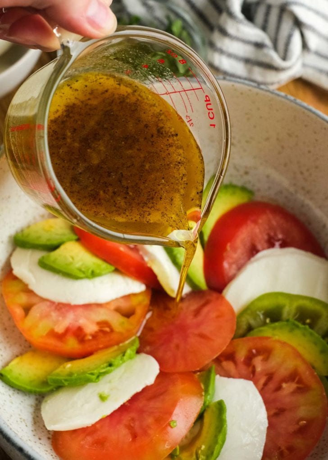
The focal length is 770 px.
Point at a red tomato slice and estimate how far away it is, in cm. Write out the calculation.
Position in the image: (252, 239)
Edge pixels: (205, 257), (299, 220)
Span in the image = √((299 − 205)² + (257 − 220)²) = 101 px
True span ≈ 6.1 cm
Depth = focal length × true span / span in the image = 770 × 6.1 / 101 = 46.5 cm
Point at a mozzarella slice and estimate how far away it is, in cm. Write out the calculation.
Position in the image: (70, 285)
Edge pixels: (12, 269), (141, 291)
Span in the image = √((141 − 12)² + (291 − 269)²) = 131 px
True span ≈ 7.1 cm
Depth = focal length × true span / span in the image = 770 × 7.1 / 131 = 41.7 cm
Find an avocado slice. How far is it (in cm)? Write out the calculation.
Position in the image: (93, 364)
Edge pixels: (49, 383), (138, 346)
Span in the image = √((138 − 49)² + (383 − 346)²) = 96 px
True span ≈ 5.0 cm
Depth = focal length × true span / span in the image = 770 × 5.0 / 96 = 40.1 cm
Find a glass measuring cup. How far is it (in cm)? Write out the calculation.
Position in the image: (149, 72)
Edge pixels: (6, 151), (219, 89)
Span in the image = √((219 − 6)² + (151 − 89)²) = 222 px
True span ≈ 10.8 cm
Depth = focal length × true span / span in the image = 770 × 10.8 / 222 = 37.5 cm
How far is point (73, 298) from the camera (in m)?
0.412
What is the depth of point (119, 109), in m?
0.375
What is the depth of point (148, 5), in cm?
53.1
